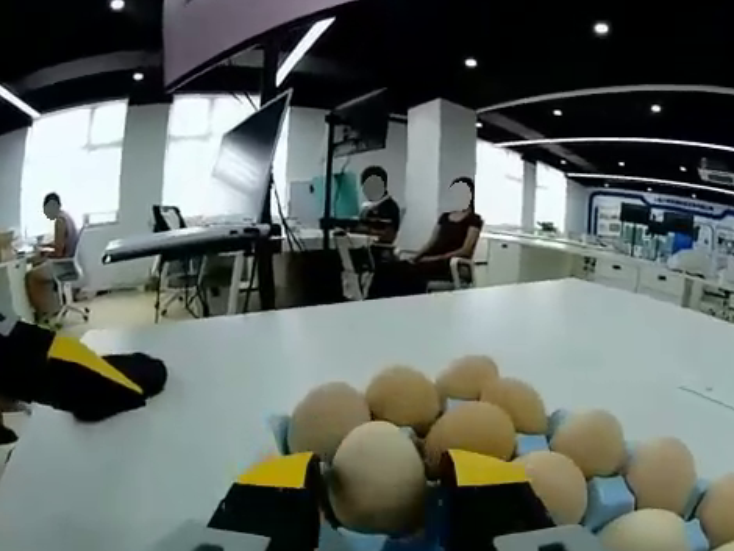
Between the spot at pixel [275, 359] and the spot at pixel [438, 308], the one closer to the camera is the spot at pixel [275, 359].
Between the spot at pixel [294, 378] and the spot at pixel [472, 225], the one more in the foreground is the spot at pixel [294, 378].
The camera sees the spot at pixel [448, 336] at a depth of 0.390 m.
The spot at pixel [333, 234] has a depth from the camera of 2.016 m.
The distance from the camera to the spot at pixel [267, 47] is 0.580 m.
The spot at pixel [267, 47] and the spot at pixel [448, 336] are 0.694 m apart.
